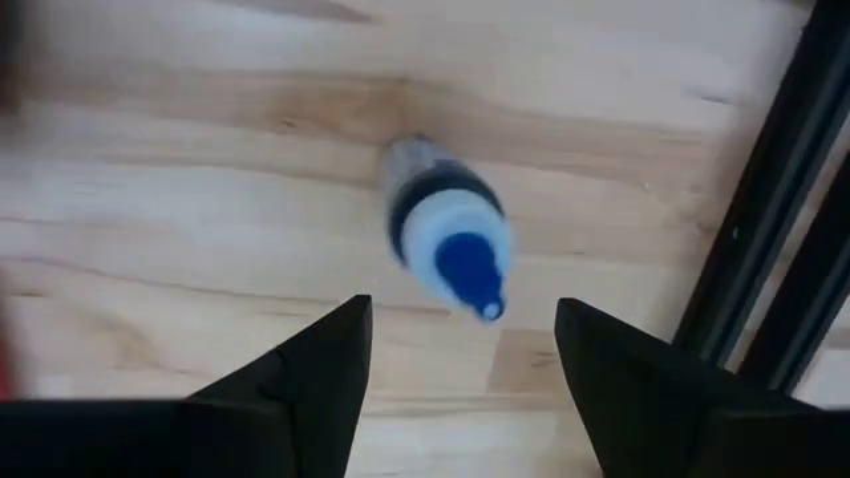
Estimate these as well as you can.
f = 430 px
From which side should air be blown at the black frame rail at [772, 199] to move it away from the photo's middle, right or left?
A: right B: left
B
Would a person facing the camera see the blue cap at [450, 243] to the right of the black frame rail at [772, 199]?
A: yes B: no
A
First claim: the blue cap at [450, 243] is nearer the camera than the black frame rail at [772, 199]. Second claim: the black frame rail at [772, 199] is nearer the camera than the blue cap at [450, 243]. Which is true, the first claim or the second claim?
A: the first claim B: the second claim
A
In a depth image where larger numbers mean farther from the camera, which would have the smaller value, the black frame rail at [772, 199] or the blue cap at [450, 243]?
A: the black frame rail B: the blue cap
B
